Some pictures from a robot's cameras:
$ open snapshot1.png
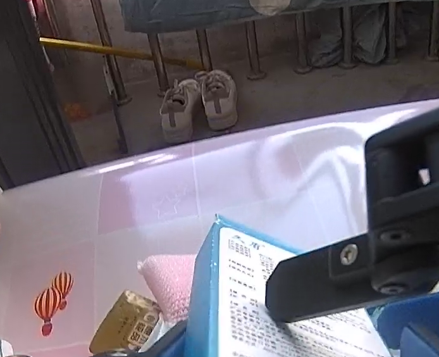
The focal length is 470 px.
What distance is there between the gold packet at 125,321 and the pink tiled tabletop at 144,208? Approximately 14.2 cm
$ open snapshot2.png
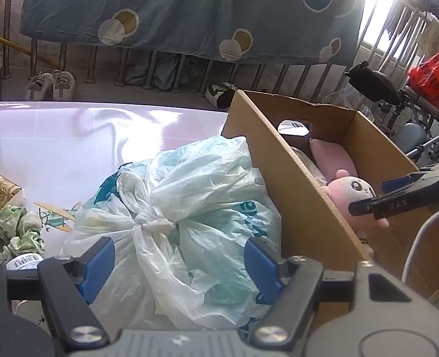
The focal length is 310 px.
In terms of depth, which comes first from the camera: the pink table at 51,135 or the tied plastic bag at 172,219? The tied plastic bag
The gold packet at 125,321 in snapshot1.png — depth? Approximately 31.7 cm
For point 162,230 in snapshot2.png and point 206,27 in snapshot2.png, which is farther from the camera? Point 206,27 in snapshot2.png
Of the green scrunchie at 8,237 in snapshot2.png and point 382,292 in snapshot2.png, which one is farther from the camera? The green scrunchie at 8,237 in snapshot2.png
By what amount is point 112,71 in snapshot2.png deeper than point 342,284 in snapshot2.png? Approximately 138.6 cm
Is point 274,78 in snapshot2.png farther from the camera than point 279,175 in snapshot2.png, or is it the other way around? Point 274,78 in snapshot2.png
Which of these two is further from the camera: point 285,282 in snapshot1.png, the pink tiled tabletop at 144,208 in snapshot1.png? The pink tiled tabletop at 144,208 in snapshot1.png
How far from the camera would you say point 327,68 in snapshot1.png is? Approximately 147.9 cm
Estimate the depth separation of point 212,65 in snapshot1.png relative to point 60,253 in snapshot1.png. Approximately 109.2 cm
